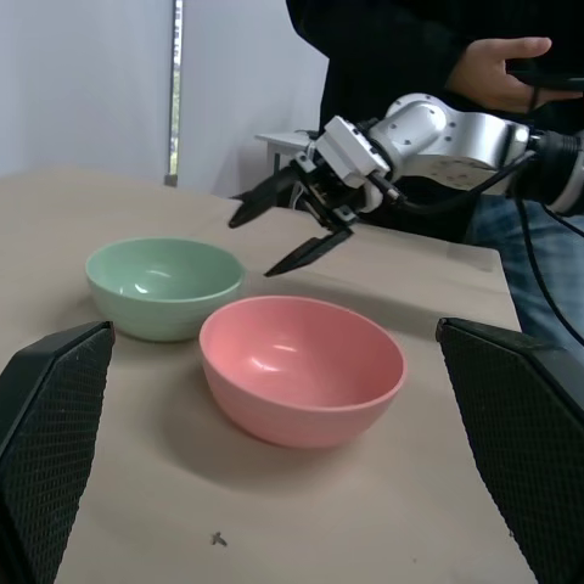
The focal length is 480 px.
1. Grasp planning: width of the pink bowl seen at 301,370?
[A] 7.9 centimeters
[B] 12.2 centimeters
[B]
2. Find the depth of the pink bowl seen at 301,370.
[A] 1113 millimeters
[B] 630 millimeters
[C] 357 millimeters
[C]
